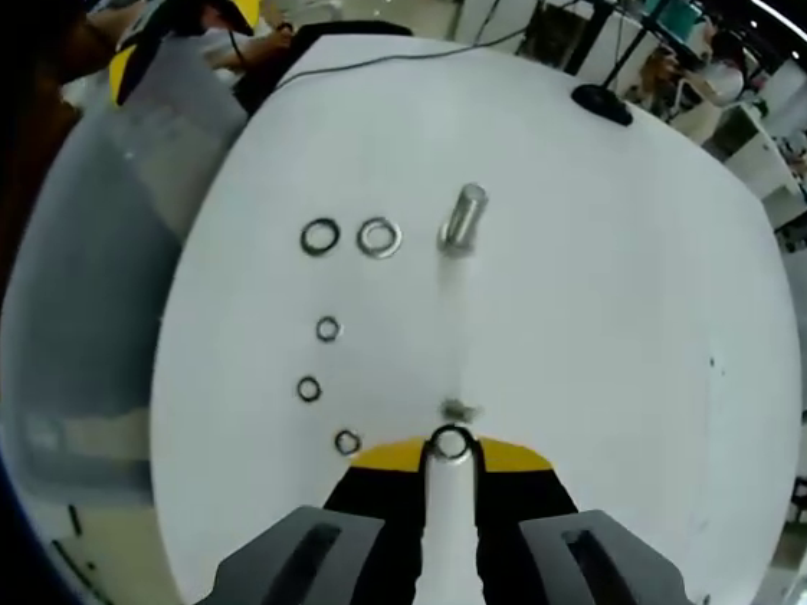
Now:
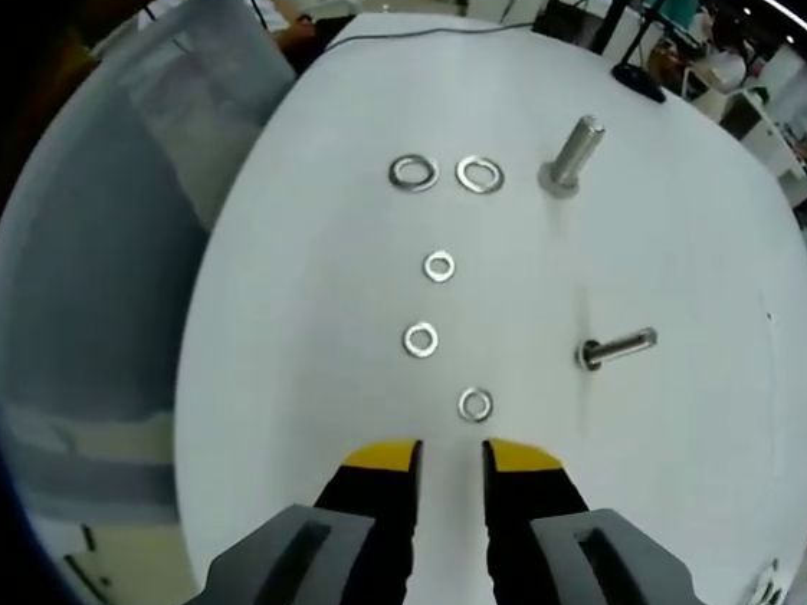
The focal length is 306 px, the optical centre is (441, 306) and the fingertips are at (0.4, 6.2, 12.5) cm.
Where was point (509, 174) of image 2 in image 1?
[409, 235]
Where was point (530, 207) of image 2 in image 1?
[423, 269]
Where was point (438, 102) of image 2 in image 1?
[360, 153]
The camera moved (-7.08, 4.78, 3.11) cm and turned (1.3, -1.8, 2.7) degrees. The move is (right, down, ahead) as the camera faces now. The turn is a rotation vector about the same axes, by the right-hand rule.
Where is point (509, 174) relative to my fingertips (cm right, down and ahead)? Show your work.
Match in image 1: (409, 235)
Lens distortion: too large to triangulate
Depth: about 20.9 cm
Right of the camera: about 5.1 cm
Down from the camera: about -9.8 cm
From the fingertips = (right, down, depth) - fingertips = (5.1, -9.8, 20.9) - (0.4, 6.2, 12.5) = (4.7, -16.0, 8.4) cm
Would the fingertips close on that exact spot? no
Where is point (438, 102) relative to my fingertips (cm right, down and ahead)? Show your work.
Match in image 1: (360, 153)
Lens distortion: too large to triangulate
Depth: about 23.1 cm
Right of the camera: about -0.4 cm
Down from the camera: about -18.4 cm
From the fingertips = (right, down, depth) - fingertips = (-0.4, -18.4, 23.1) - (0.4, 6.2, 12.5) = (-0.8, -24.6, 10.6) cm
Would the fingertips close on that exact spot? no
